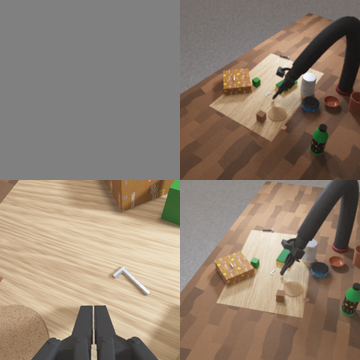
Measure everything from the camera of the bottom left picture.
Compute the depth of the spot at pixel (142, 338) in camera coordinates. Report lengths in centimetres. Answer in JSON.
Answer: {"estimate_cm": 14.0}
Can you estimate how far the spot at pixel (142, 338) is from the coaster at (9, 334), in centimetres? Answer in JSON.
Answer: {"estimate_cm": 13.1}
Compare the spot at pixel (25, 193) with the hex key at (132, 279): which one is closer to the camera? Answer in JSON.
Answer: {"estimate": "hex key at (132, 279)"}
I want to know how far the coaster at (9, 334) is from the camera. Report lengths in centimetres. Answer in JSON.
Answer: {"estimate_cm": 16.2}
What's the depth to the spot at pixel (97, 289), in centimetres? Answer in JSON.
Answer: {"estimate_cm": 16.6}
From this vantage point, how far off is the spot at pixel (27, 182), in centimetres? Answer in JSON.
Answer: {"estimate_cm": 26.8}
